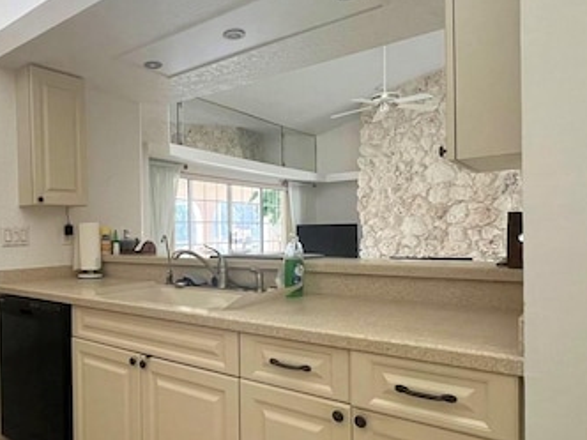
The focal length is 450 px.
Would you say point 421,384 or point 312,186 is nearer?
point 421,384

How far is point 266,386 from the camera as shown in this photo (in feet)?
4.48

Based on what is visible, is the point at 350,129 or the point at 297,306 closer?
the point at 297,306

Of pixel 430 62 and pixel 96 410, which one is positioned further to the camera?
pixel 430 62

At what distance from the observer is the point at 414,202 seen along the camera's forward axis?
7989 millimetres

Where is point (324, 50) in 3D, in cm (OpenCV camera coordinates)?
(13, -94, 268)

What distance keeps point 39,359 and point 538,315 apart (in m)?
1.99

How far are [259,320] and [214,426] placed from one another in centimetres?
41

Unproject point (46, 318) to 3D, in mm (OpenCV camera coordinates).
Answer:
(-1175, 472, 1916)

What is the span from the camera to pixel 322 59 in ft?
9.28

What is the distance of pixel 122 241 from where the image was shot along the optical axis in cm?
291

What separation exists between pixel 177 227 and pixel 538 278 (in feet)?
17.8

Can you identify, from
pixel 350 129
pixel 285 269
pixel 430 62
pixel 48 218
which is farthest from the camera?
pixel 350 129

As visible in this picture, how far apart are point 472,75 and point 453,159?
0.23m

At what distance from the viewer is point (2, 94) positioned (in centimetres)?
227

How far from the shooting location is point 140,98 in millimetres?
3368

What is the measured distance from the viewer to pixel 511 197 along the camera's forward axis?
7375 mm

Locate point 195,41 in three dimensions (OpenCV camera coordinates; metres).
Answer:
(-0.54, -0.93, 2.36)

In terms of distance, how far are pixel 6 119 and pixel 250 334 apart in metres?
1.96

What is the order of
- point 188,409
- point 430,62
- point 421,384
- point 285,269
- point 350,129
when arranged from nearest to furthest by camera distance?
point 421,384 < point 188,409 < point 285,269 < point 430,62 < point 350,129

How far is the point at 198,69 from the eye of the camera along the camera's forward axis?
9.32 ft

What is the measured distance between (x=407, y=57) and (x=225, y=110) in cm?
258

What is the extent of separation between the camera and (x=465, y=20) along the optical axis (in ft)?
4.48
